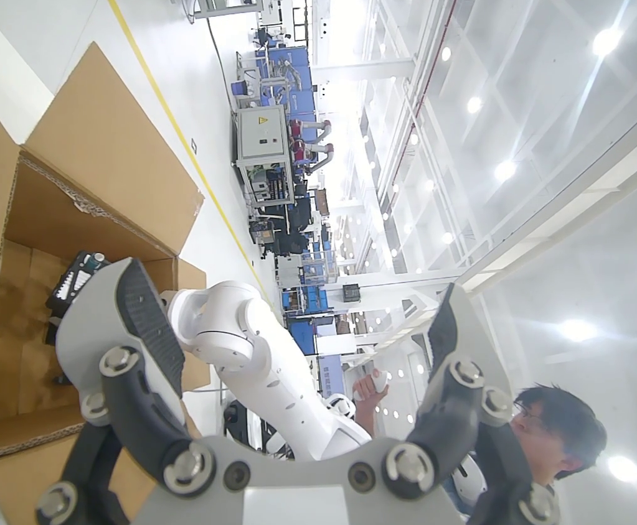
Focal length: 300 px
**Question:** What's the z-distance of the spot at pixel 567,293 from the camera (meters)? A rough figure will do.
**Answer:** Roughly 3.7 m

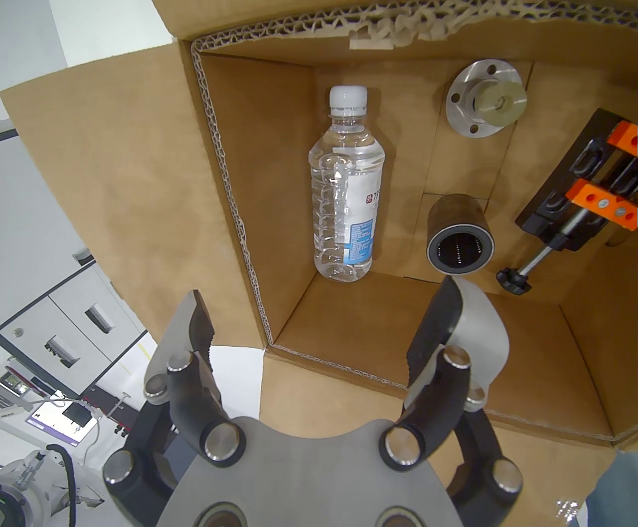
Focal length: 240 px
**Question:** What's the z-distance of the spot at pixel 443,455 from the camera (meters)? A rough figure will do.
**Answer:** Roughly 0.2 m

